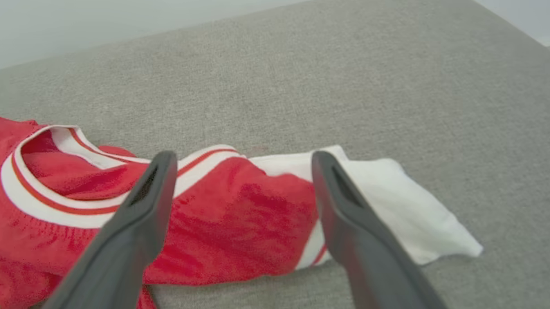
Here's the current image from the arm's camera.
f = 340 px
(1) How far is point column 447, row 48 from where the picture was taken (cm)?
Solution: 32.1cm
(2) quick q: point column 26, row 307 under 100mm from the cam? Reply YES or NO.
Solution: NO
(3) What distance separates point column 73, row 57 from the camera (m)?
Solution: 0.403m
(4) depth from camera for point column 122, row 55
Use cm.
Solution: 38.4cm
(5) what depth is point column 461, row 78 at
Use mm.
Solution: 289mm
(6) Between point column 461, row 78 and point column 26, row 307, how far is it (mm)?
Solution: 348mm
